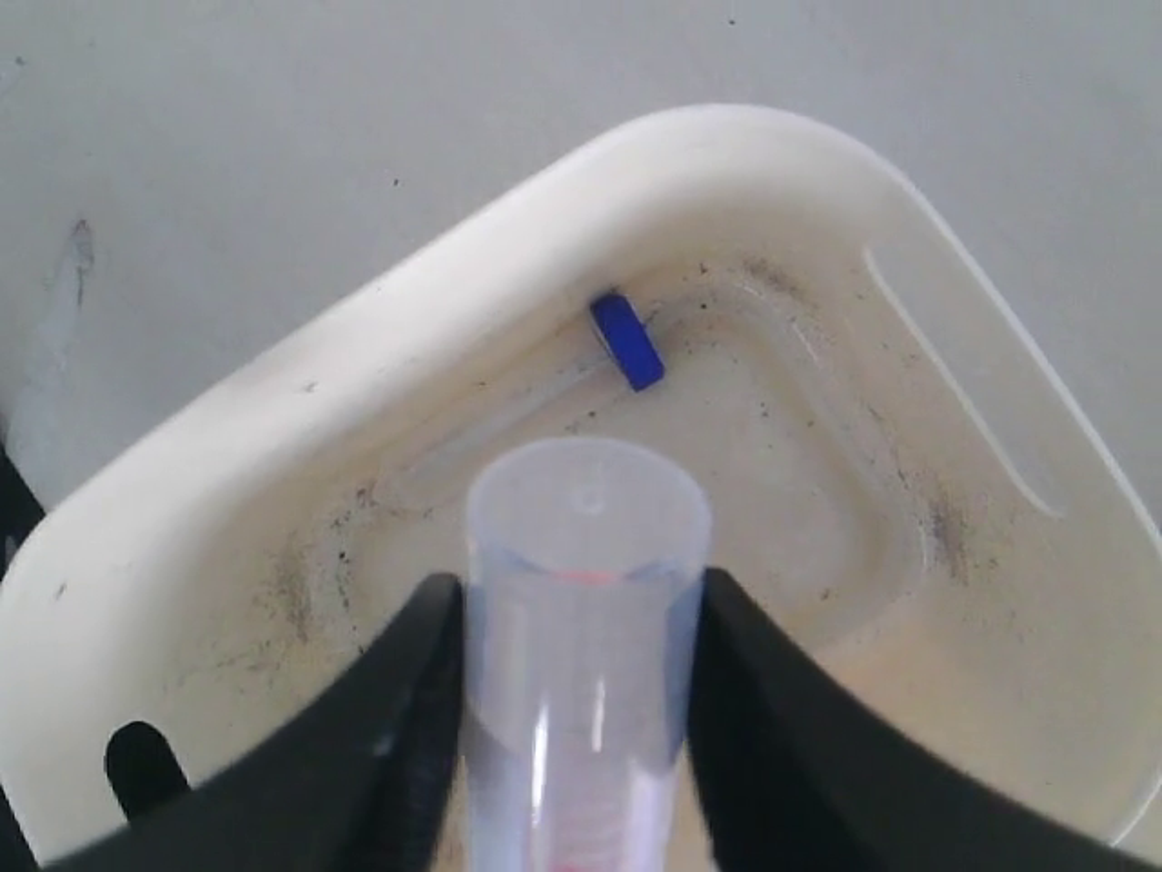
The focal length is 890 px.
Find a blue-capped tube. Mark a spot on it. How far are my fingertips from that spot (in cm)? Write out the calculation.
Where the fingertips would meet: pixel (574, 637), depth ≈ 12.0 cm
Blue-capped tube: pixel (621, 342), depth ≈ 31.3 cm
Ahead = object depth - fingertip depth = 31.3 - 12.0 = 19.3 cm
Right of the fingertips ≈ 1.6 cm
Down from the fingertips ≈ -5.2 cm
Distance = √(ahead² + right² + down²) = √(19.3² + 1.6² + (-5.2)²) = 20.1 cm
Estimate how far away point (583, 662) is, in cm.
11.0
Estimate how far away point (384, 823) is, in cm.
6.4
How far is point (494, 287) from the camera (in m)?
0.237
